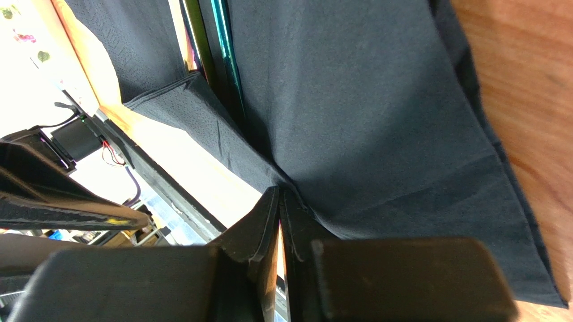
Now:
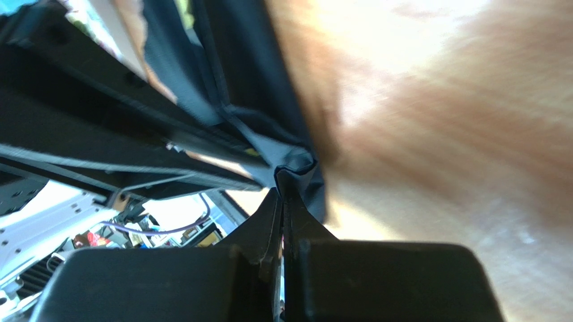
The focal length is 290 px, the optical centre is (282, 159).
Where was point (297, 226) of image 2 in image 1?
on the gripper
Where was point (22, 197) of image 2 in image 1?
out of view
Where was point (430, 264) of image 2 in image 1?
on the gripper
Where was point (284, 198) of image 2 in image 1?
on the gripper
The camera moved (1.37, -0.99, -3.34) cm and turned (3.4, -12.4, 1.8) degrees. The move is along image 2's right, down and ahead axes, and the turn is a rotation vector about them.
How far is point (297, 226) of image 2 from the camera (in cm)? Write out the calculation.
Same point in image 1: it moves with the camera, so can't triangulate
Depth by eye ≈ 9.2 cm
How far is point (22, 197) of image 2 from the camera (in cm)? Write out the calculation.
Same point in image 1: out of view, so can't triangulate
Depth by eye ≈ 23.9 cm
